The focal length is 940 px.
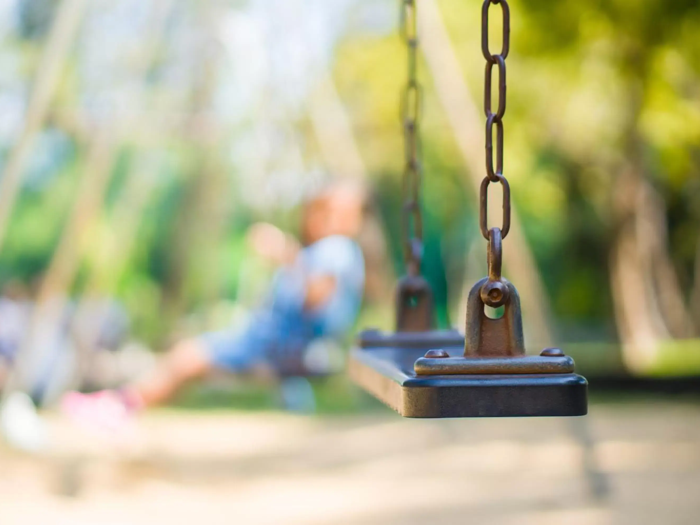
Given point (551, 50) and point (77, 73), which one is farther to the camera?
point (77, 73)

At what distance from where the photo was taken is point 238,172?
1847 cm

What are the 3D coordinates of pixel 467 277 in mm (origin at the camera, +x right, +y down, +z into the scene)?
(1465, 188, 11706)

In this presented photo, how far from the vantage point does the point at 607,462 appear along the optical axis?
4.15 meters

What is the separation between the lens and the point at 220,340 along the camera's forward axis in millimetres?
4220

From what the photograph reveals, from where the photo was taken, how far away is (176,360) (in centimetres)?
412

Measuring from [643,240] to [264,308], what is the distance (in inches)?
404

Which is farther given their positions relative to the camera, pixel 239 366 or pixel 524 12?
pixel 524 12

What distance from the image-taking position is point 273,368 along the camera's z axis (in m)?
4.16

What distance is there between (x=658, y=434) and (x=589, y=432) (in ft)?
6.35

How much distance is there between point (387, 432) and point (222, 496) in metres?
2.25

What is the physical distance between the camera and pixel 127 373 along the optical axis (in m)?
9.09

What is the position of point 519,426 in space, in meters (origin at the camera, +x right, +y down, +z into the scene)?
(1.03, 1.00, 5.72)

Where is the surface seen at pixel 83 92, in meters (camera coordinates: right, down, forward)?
(-3.17, -2.03, 11.25)

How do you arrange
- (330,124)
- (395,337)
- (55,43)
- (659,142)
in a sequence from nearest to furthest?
(395,337) < (55,43) < (330,124) < (659,142)

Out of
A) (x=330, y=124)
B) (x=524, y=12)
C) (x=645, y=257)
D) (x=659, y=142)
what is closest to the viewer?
(x=524, y=12)

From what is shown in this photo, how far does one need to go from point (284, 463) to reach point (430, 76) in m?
7.38

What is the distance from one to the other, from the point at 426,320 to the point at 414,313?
1.0 inches

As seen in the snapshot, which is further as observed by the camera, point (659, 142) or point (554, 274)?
point (554, 274)

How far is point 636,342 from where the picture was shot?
13308mm

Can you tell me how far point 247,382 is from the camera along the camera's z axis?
14.5ft

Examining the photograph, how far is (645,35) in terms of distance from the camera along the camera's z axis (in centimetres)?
623

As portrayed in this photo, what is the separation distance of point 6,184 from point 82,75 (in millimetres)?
9253
